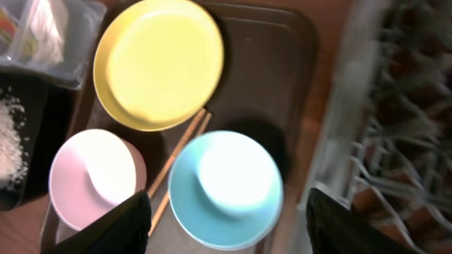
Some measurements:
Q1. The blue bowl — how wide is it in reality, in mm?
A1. 119 millimeters.

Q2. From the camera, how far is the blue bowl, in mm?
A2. 278 millimeters.

